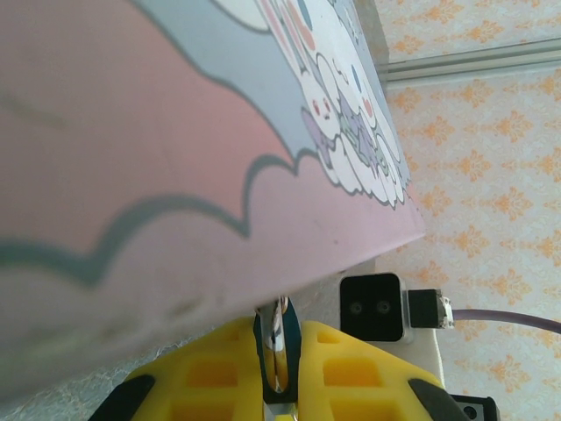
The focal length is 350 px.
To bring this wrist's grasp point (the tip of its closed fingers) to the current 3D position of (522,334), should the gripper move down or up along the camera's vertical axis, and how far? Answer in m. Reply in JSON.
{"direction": "down", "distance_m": 0.169}

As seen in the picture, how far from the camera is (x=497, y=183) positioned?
616mm

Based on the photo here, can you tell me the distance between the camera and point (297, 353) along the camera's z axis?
0.077 metres

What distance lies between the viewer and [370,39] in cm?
52.8

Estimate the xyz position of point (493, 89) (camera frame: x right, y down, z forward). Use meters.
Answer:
(0.408, -0.228, 0.642)

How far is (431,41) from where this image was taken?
2.076 feet

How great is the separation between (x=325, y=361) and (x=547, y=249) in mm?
666

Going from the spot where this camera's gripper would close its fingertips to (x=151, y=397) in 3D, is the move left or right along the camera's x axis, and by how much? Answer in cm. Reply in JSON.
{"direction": "left", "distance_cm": 2.2}

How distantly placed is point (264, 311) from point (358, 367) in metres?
0.023

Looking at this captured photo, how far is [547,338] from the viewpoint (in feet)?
1.801

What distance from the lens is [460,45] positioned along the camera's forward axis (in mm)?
631

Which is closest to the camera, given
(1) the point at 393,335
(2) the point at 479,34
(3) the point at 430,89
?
(1) the point at 393,335

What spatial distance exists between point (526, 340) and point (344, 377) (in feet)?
2.141

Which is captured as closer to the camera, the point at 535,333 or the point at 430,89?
the point at 535,333

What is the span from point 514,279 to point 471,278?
0.211 feet

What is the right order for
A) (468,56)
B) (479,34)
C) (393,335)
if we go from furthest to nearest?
(468,56), (479,34), (393,335)

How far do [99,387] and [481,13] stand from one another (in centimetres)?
69.8

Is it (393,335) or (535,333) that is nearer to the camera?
(393,335)

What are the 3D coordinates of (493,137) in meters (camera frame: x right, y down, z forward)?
(0.401, -0.136, 0.630)

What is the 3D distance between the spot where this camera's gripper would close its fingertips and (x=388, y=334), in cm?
13.6

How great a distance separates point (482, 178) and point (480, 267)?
16.3 centimetres

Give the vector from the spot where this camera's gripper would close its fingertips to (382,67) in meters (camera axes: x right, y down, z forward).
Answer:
(0.195, -0.299, 0.539)

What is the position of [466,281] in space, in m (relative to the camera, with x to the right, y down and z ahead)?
(0.340, 0.126, 0.610)

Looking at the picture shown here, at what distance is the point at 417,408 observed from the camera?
0.055 meters

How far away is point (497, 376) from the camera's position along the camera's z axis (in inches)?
22.37

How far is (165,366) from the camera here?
6.8cm
